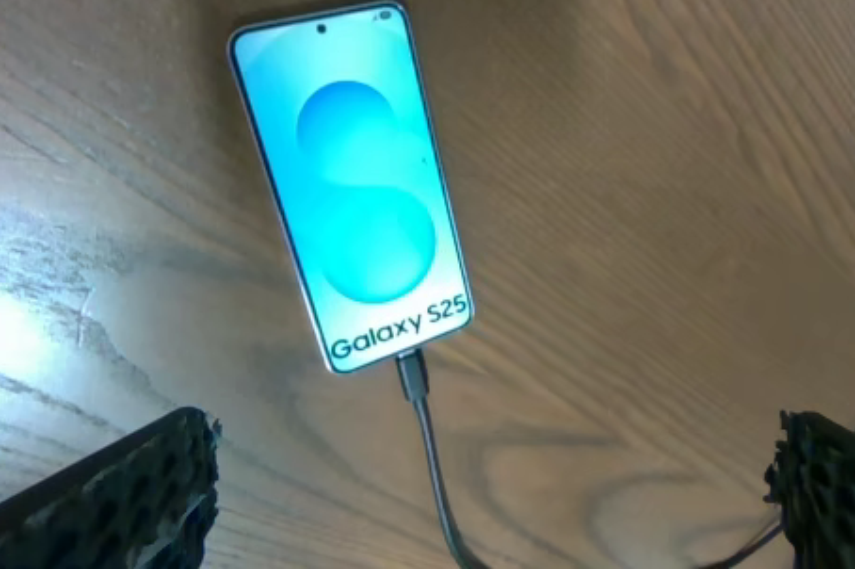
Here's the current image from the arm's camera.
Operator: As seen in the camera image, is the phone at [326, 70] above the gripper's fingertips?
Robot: Yes.
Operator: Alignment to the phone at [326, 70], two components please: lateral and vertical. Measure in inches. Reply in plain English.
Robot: Along its own axes, the gripper should go toward the phone at [326, 70] by 2.5 in left and 0.9 in up.
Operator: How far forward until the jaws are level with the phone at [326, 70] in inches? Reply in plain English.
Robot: The fingertips would draw even with the phone at [326, 70] after a forward move of 6.6 in.
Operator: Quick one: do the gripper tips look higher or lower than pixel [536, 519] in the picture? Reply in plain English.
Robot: In the picture, the gripper tips appear higher than pixel [536, 519].
